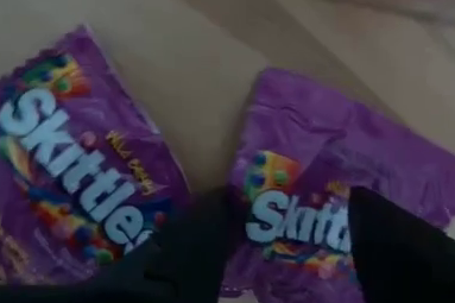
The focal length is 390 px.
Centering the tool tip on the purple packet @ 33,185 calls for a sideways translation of 6.6 cm to the left.
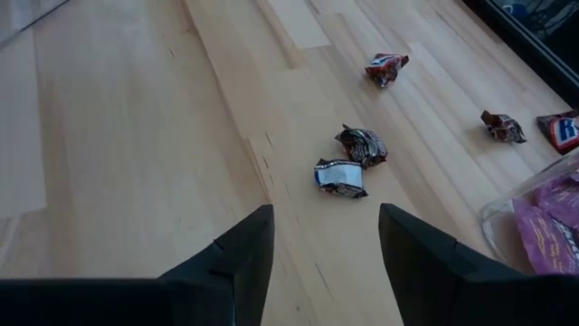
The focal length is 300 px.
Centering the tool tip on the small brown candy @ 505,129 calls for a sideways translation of 18.9 cm to the right.
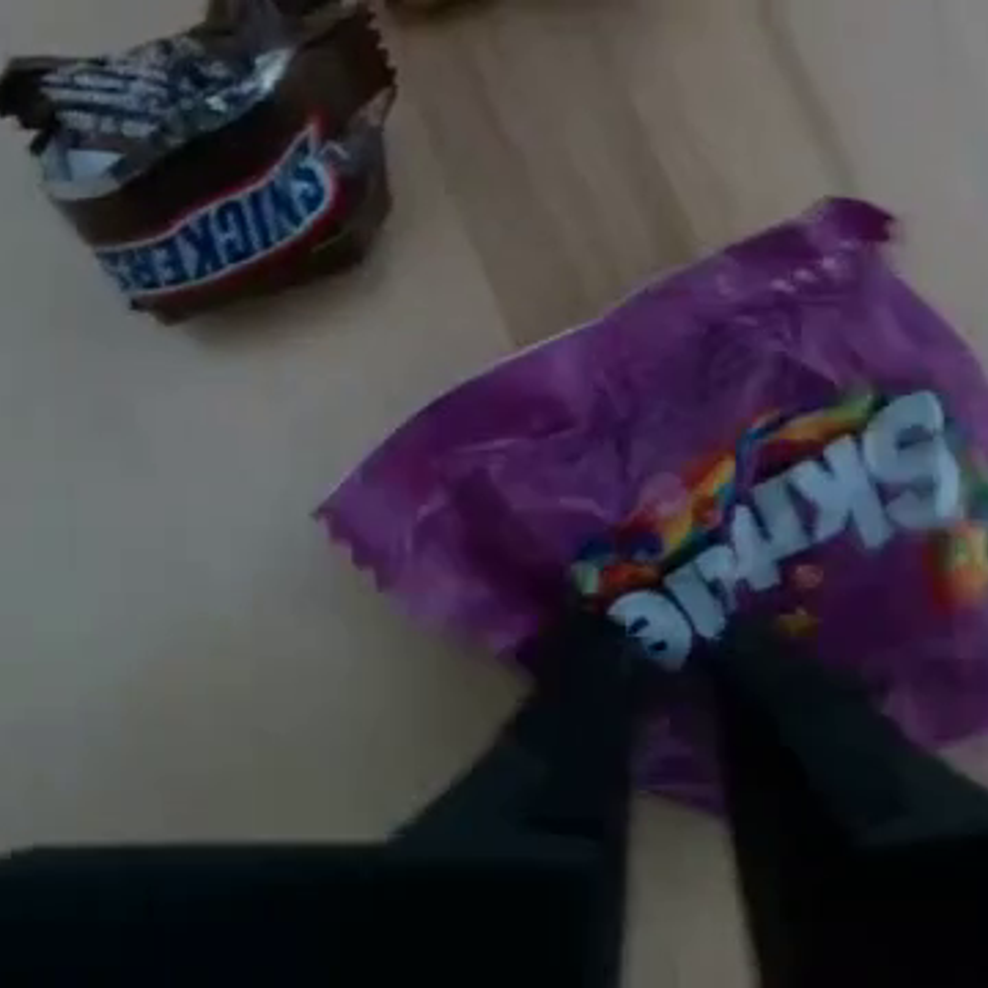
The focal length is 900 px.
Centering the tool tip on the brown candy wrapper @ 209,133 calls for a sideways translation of 4.6 cm to the left.
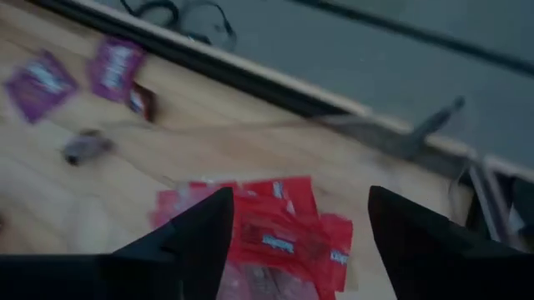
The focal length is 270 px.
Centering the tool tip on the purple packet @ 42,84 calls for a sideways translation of 29.7 cm to the left.
